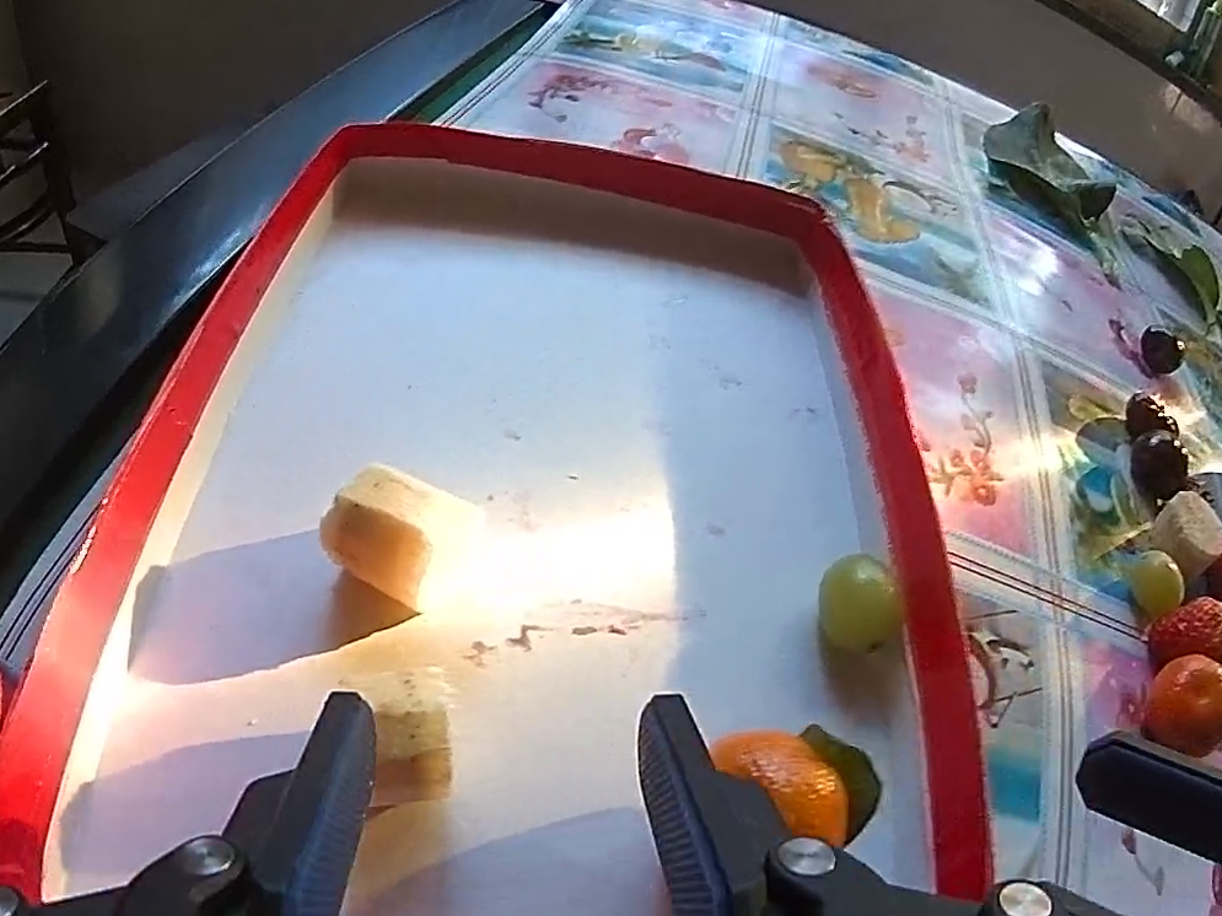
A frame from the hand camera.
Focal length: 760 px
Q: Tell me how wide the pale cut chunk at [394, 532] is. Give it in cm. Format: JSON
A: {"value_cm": 3.0}
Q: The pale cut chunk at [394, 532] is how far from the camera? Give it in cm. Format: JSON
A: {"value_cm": 15.9}
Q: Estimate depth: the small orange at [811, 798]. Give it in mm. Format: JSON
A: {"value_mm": 124}
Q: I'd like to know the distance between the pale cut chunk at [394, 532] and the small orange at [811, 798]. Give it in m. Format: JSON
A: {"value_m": 0.099}
